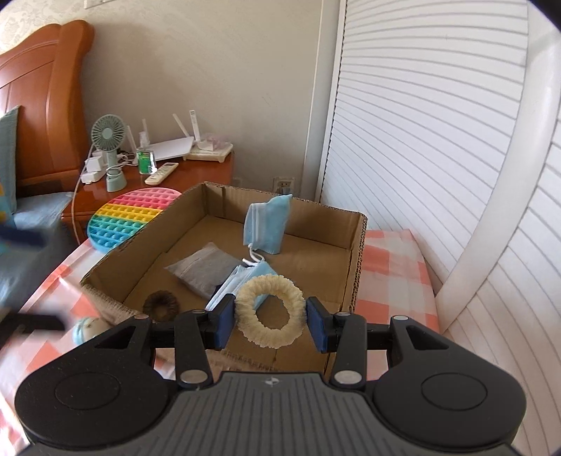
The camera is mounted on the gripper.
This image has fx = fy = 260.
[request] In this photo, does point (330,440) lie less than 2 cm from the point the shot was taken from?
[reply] No.
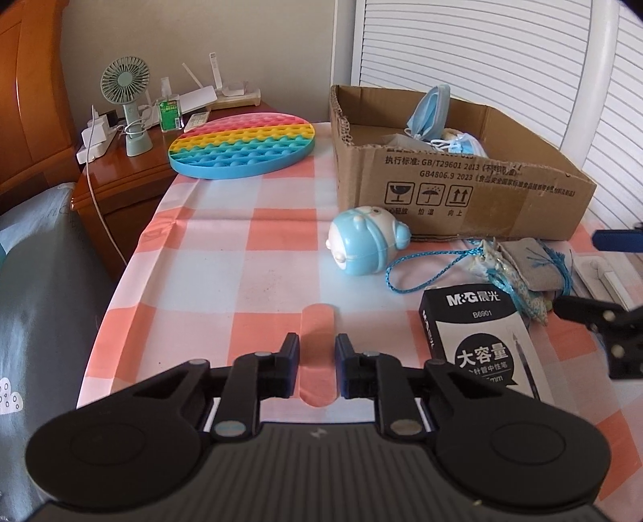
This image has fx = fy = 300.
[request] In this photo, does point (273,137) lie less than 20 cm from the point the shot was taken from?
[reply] No.
